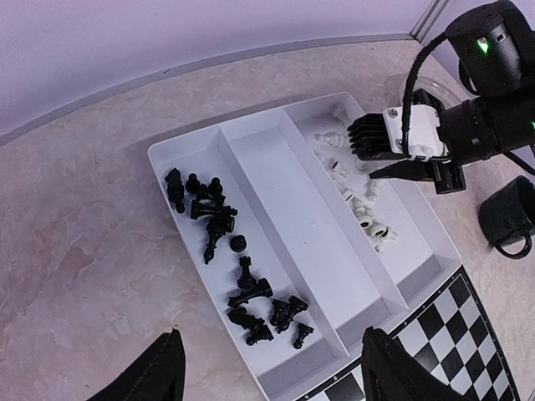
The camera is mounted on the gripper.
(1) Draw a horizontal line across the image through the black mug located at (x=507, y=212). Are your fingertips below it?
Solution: Yes
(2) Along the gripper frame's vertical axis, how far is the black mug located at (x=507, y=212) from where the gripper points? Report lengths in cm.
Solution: Down 6.7 centimeters
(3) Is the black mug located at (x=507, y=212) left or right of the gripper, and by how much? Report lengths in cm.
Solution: Right 33.5 centimeters
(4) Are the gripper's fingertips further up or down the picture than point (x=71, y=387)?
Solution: Up
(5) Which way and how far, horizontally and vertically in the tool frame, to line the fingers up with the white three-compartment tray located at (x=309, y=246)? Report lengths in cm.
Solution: Right 4.2 centimeters / down 8.6 centimeters
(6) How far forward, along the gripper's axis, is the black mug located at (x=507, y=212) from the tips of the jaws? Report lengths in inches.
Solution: 8.5 inches
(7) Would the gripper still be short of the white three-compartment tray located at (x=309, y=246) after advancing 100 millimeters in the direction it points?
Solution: Yes
